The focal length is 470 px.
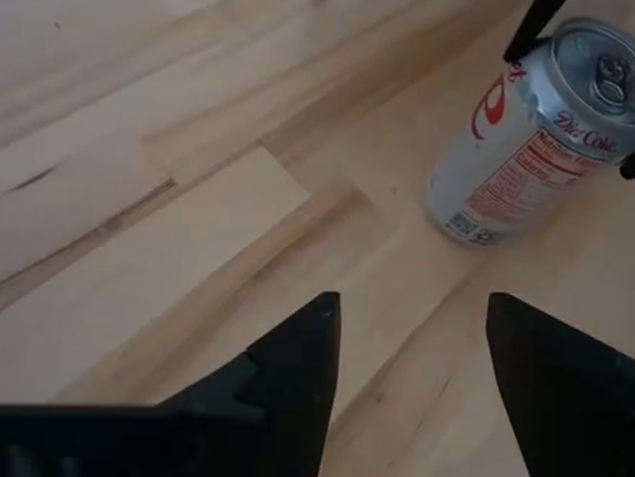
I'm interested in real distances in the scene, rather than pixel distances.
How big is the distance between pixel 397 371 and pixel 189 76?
202mm

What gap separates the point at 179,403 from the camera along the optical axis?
0.063 meters

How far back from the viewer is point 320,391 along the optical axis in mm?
85

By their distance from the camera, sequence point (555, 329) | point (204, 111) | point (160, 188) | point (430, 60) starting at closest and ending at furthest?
point (555, 329) < point (160, 188) < point (204, 111) < point (430, 60)

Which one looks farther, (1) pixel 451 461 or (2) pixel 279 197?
(2) pixel 279 197

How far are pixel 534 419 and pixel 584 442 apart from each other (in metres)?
0.016

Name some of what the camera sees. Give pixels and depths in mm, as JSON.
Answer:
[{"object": "can", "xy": [544, 134], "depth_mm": 176}]

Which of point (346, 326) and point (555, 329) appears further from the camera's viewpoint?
point (346, 326)

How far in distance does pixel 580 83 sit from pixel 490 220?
8.2 centimetres

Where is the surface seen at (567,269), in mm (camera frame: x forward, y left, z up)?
(280, -157, -20)

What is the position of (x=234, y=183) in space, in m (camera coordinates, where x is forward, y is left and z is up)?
(0.261, 0.044, 0.030)

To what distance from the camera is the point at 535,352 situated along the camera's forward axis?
0.250 feet

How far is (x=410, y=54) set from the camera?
12.60 inches

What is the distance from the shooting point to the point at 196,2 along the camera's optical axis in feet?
0.989

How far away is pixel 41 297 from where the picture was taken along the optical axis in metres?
0.225

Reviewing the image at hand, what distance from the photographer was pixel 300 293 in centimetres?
24.6

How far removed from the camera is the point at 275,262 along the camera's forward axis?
0.249m

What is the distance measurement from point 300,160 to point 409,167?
67 mm
